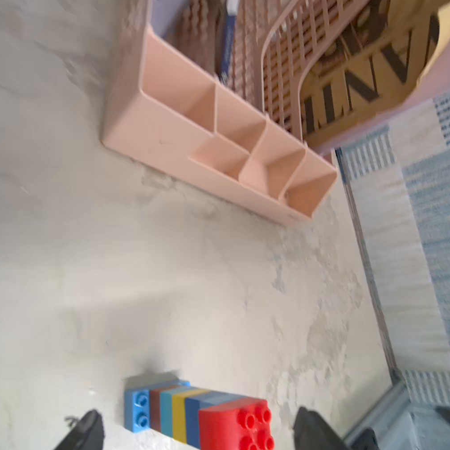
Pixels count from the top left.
The gripper's remaining advance to be level with the striped lego tower near (214, 421) is 6 cm.
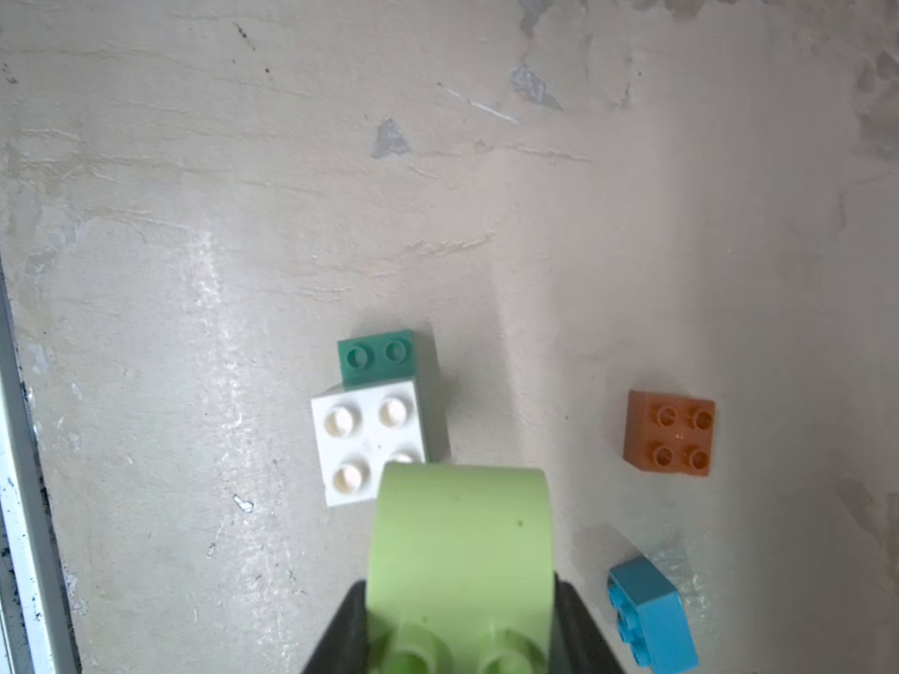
The gripper's remaining advance to be level with the dark green brick near (376, 358) is 12 cm.
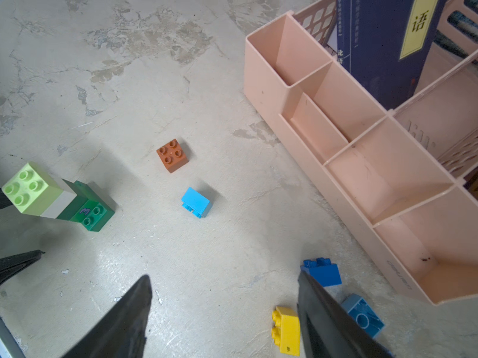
The gripper's remaining advance to be level with the mid-blue brick near (197, 204) is 14 cm.
